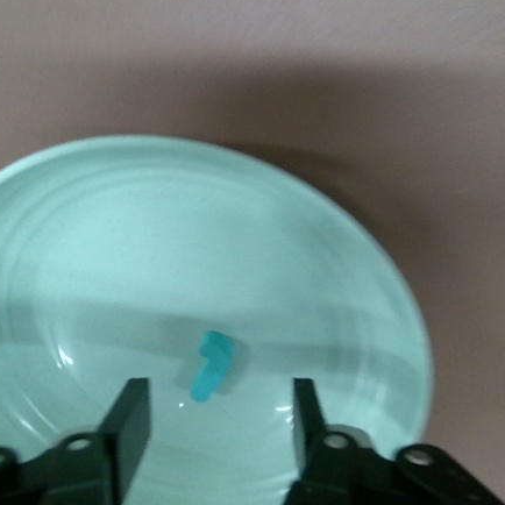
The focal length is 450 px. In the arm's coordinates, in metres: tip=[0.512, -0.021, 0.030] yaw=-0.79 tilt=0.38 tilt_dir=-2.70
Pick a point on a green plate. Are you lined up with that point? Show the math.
Green plate: at (47, 249)
Where the gripper would land: (231, 352)
Gap right in the image ~ -0.074 m
Gap up in the image ~ 0.044 m
Image right, in the arm's axes = (cos(yaw), sin(yaw)) = (cos(-0.79), sin(-0.79)) = (0.704, -0.710)
Image up, in the arm's axes = (-sin(yaw), cos(yaw)) = (0.710, 0.704)
Move = gap right * image right + gap up * image up = -0.074 * (0.704, -0.710) + 0.044 * (0.710, 0.704) = (-0.021, 0.084) m
Goal = tip + move = (0.512, -0.021) + (-0.021, 0.084) = (0.491, 0.063) m
Length of the move = sqrt((-0.021)**2 + 0.084**2) = 0.087 m
Lined up (within 0.02 m)? 0.087 >= 0.02, so no
